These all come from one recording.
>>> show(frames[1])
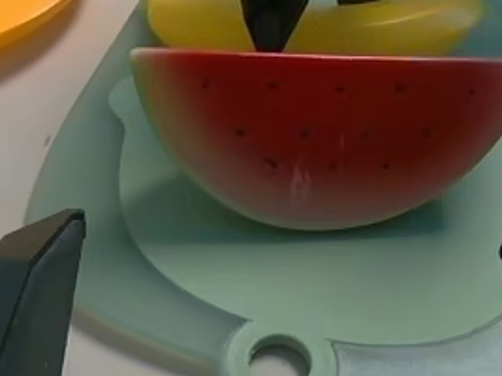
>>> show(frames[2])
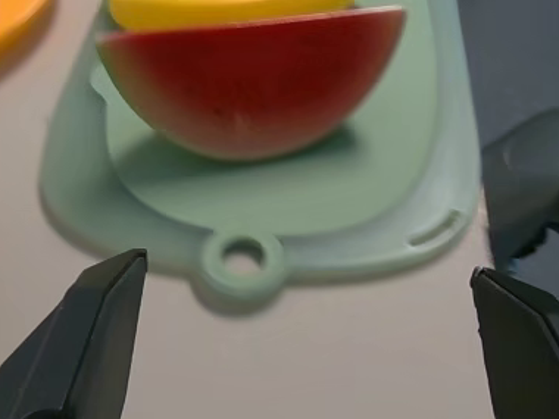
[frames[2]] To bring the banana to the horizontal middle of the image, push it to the right.
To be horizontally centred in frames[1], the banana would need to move left.
